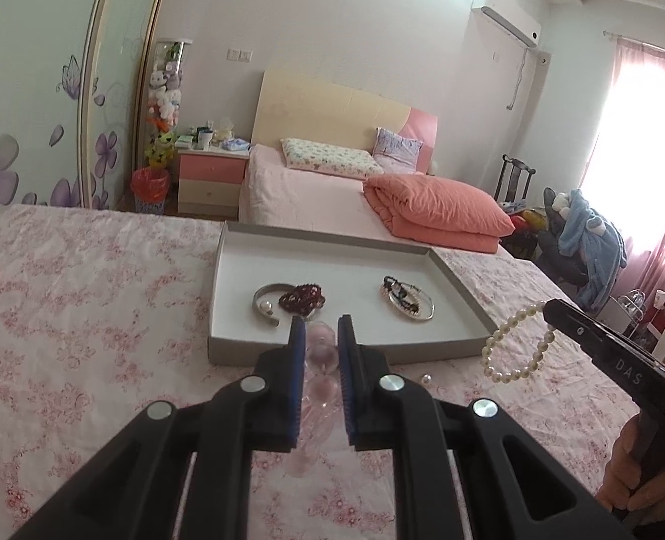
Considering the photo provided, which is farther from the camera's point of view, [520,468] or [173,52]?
[173,52]

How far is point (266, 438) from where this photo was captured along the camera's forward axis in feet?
0.21

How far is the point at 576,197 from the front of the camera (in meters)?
1.60

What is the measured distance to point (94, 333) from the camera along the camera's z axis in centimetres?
21.7

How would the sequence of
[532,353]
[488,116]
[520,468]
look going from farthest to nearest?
[488,116]
[532,353]
[520,468]

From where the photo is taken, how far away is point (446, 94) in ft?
7.32

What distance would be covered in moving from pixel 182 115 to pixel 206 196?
2.200 ft

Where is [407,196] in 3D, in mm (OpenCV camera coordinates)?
(326, -314, 1275)

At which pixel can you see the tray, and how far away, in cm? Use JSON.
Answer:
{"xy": [460, 284], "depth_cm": 41.7}

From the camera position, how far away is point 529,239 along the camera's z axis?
214.0 centimetres

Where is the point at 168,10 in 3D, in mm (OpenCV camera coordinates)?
(-1127, -1776, 1294)

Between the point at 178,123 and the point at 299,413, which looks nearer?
the point at 299,413

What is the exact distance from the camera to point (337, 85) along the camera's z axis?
6.380ft

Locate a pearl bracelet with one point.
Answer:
(517,349)

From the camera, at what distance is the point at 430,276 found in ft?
1.54

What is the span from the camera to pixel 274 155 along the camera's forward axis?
191.4 cm

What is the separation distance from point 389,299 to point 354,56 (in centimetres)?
222.2

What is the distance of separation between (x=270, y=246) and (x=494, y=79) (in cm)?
305.5

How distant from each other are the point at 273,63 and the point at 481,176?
2.32m
